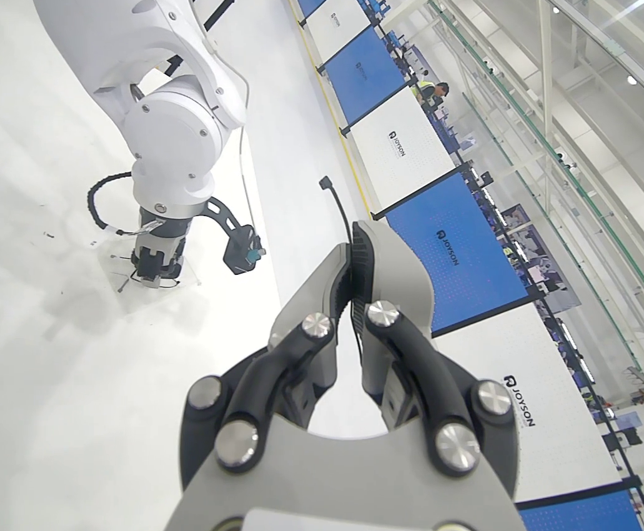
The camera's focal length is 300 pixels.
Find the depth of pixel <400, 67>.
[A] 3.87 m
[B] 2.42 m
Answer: A
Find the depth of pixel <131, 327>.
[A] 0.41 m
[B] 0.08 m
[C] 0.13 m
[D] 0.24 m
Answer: A
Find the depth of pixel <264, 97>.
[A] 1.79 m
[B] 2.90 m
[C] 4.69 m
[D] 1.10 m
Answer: B
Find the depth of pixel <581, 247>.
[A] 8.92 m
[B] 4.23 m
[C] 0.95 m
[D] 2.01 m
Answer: B
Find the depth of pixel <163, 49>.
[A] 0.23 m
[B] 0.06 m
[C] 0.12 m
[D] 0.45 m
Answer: A
